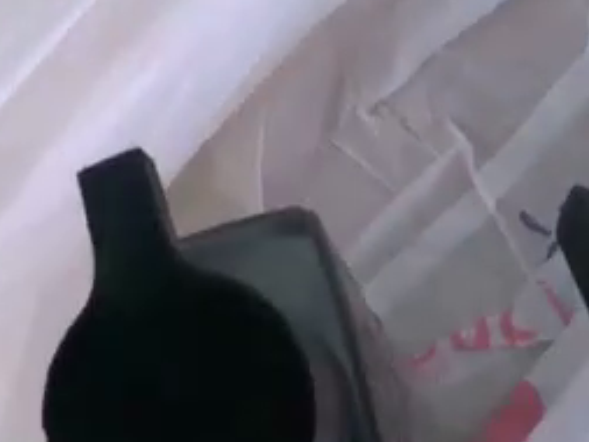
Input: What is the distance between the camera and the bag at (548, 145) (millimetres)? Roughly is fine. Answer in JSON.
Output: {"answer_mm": 191}
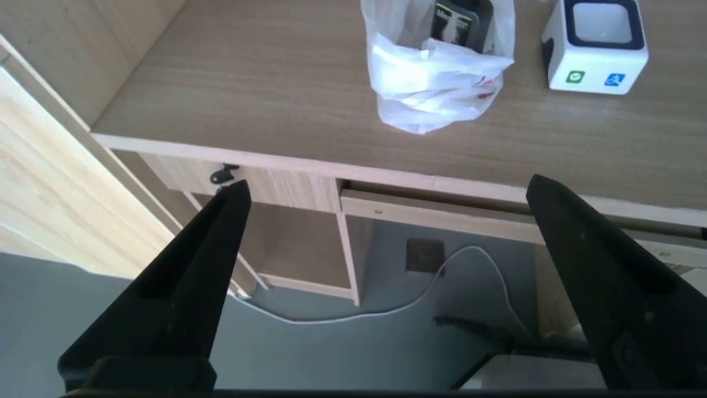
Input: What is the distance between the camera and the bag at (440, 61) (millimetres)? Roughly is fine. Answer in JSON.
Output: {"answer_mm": 347}
